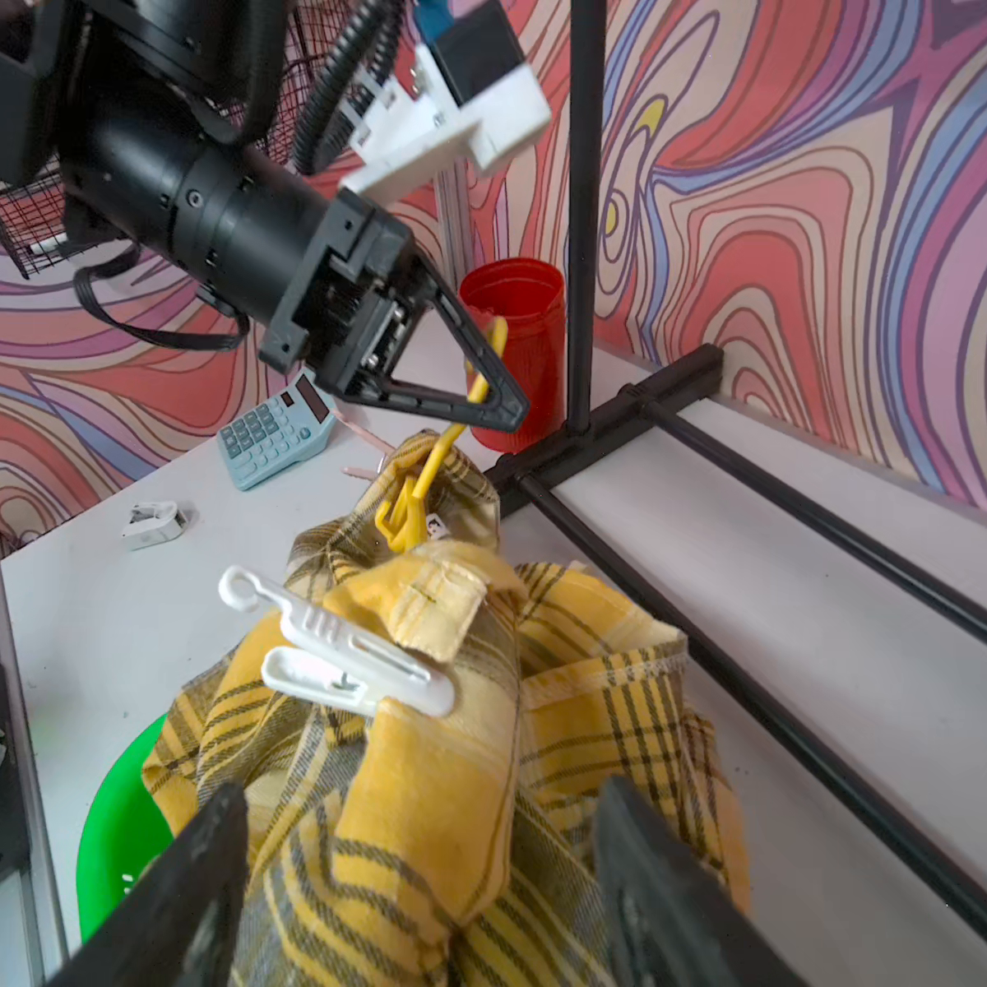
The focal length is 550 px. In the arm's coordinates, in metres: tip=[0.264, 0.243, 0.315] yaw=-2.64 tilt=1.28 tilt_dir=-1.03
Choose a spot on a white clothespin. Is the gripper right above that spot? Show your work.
White clothespin: pixel (341, 666)
Where the gripper would land: (461, 918)
Gap right in the picture ~ -0.031 m
Gap up in the picture ~ 0.051 m
Picture right, in the arm's axes = (cos(yaw), sin(yaw)) = (cos(-2.64), sin(-2.64)) = (-0.877, -0.481)
Picture up, in the arm's axes = (-sin(yaw), cos(yaw)) = (0.481, -0.877)
Move = gap right * picture right + gap up * picture up = -0.031 * (-0.877, -0.481) + 0.051 * (0.481, -0.877) = (0.052, -0.030) m
Target = tip + move = (0.264, 0.243) + (0.052, -0.030) = (0.316, 0.213) m
Distance to move = sqrt(0.052**2 + (-0.030)**2) = 0.060 m
Lined up (within 0.02 m)? 0.060 >= 0.02, so no
